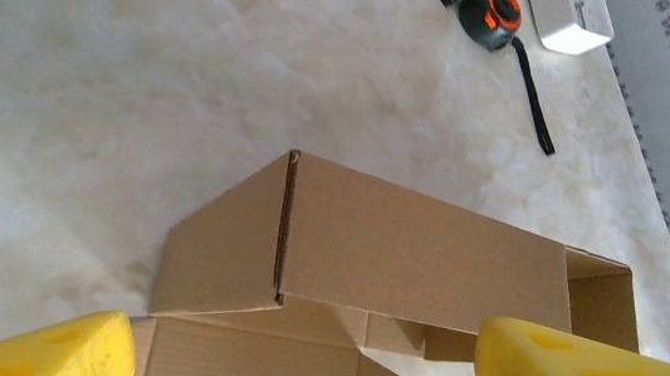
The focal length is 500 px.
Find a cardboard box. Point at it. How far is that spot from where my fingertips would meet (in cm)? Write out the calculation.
Where the fingertips would meet: at (305, 339), depth ≈ 9.4 cm
Cardboard box: at (318, 260), depth ≈ 16.3 cm
Forward = object depth - fingertip depth = 16.3 - 9.4 = 6.9 cm
Right of the fingertips ≈ 0.5 cm
Down from the fingertips ≈ -0.1 cm
Total distance = √(forward² + right² + down²) = √(6.9² + 0.5² + (-0.1)²) = 6.9 cm
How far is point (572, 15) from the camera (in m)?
0.507
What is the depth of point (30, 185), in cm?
26.2
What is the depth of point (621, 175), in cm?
56.0
